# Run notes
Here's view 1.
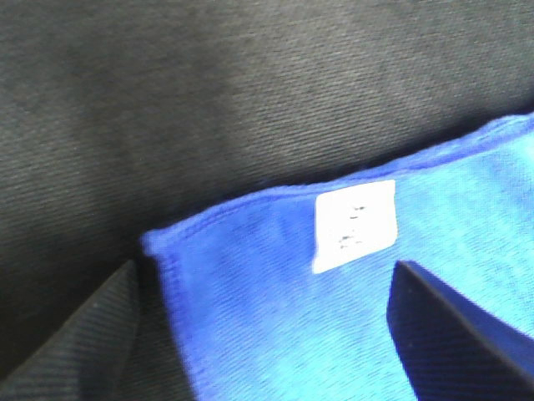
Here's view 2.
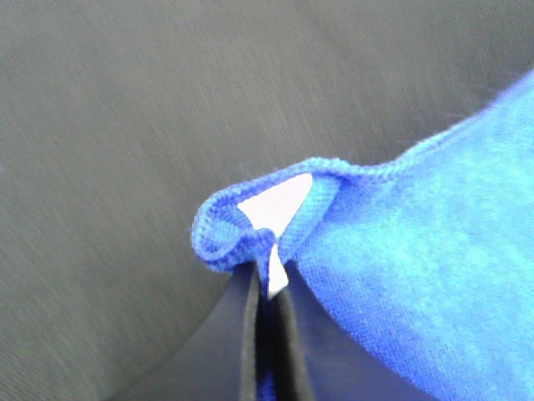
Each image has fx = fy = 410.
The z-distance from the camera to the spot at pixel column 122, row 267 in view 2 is 23.9 centimeters.
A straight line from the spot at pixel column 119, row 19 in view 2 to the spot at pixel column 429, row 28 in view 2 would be 28.1 centimeters long.
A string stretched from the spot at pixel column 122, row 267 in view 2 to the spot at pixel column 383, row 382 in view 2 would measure 20.3 centimeters.
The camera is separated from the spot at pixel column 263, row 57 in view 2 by 34.6 centimeters.
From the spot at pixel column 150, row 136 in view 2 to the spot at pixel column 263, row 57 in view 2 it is 11.8 centimeters.
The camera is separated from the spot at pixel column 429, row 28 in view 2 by 35.8 centimeters.
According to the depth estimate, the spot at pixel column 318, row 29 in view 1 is 13.7 centimeters from the camera.
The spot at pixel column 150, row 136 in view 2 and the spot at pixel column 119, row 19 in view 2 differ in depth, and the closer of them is the spot at pixel column 150, row 136 in view 2.
